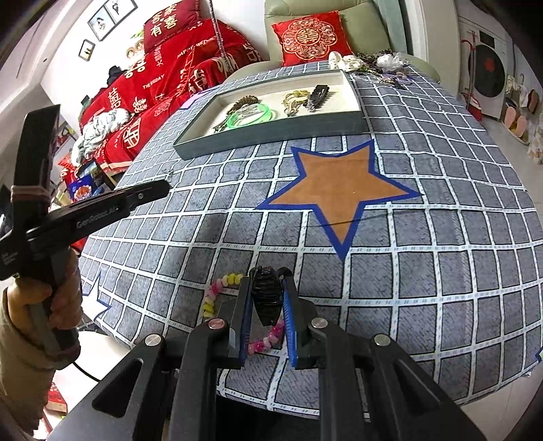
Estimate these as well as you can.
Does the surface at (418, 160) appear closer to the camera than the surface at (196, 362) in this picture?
no
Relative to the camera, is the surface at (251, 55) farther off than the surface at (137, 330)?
yes
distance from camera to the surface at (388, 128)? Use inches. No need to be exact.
9 inches
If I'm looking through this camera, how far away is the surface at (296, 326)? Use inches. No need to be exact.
3 inches
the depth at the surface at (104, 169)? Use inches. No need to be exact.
60 inches
